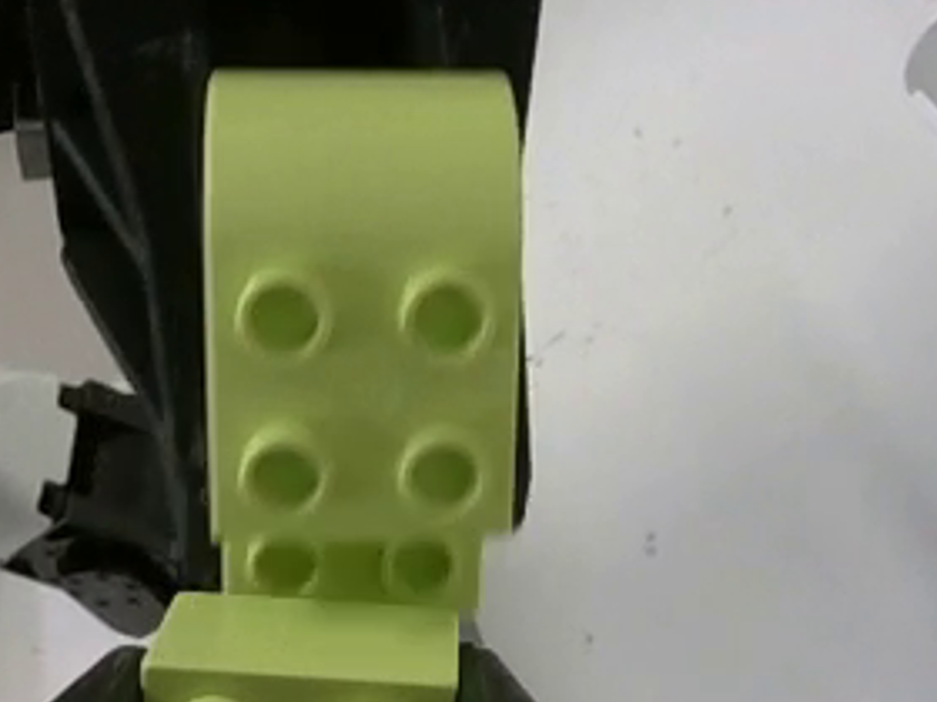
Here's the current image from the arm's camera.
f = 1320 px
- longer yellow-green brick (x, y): (359, 332)
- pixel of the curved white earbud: no curved white earbud in view
